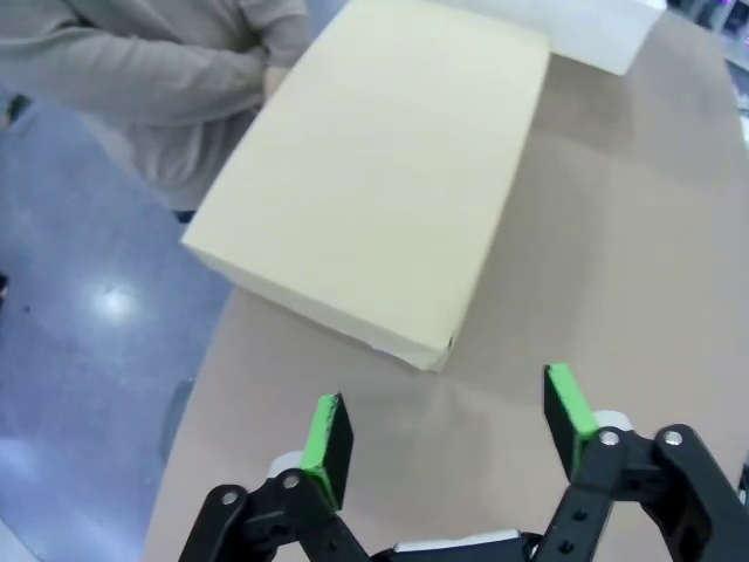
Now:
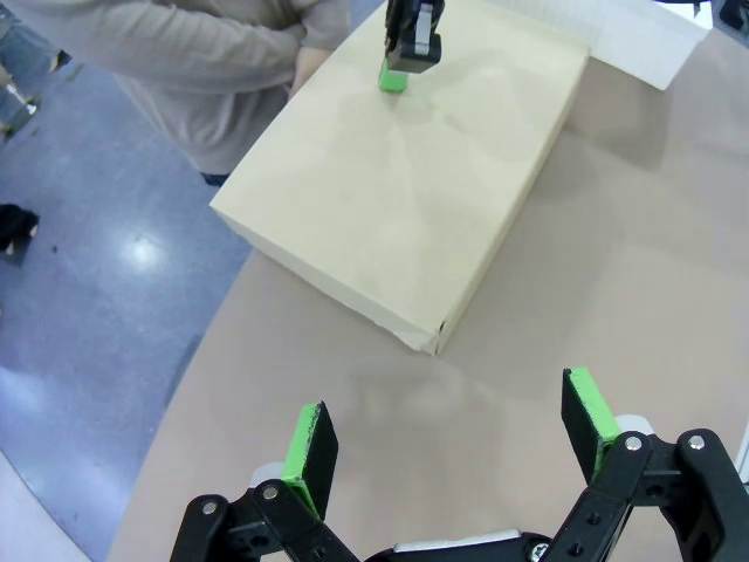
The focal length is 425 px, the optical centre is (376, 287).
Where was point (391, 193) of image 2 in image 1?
[375, 211]
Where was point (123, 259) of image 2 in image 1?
[97, 312]
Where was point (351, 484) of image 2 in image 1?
[370, 513]
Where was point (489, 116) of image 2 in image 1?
[463, 122]
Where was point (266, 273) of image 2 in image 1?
[251, 309]
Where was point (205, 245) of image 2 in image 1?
[178, 288]
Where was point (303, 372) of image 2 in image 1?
[304, 406]
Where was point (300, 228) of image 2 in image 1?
[286, 258]
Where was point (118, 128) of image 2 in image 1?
[78, 179]
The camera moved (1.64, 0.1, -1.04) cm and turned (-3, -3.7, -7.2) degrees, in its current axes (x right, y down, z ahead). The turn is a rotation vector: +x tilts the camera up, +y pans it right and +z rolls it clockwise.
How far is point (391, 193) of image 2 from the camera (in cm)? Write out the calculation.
Match in image 1: (375, 211)
Lens distortion: small
Without the rotation = (375, 211) rotated by (3, 3.7, 7.2) degrees = (414, 190)
Shift in x = 414 - 391 = 23 px
Pixels from centre = 414 - 376 = 38 px
Depth = (focal length * move right - pixels from centre * move ahead) / shift = (425 * 1.64 - 38 * (-1.04)) / 23 = (697 - (-39.52)) / 23 = 736.52 / 23 = 32.0 cm
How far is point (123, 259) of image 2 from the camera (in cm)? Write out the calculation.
Match in image 1: (97, 312)
Lens distortion: too large to triangulate
Depth: about 153.0 cm
